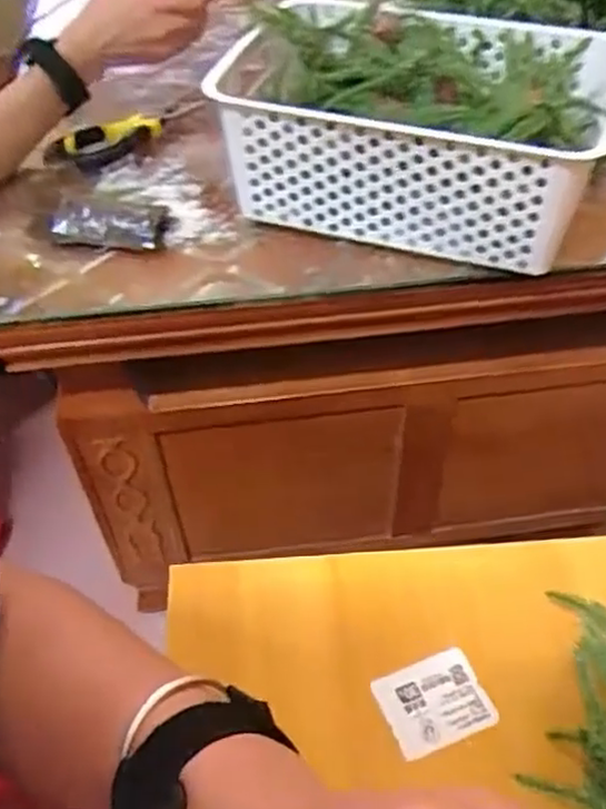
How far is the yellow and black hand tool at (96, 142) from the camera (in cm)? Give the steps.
Opposite edges: (44, 158), (163, 131)
Real size across the line of sight ≈ 11.9 cm
Size in pixels = √((163 - 44)² + (158 - 131)²) = 122 px
Focal length ≈ 750 px
Distance from the camera = focal length · real size / size in pixels = 750 · 11.9 / 122 = 73.2 cm
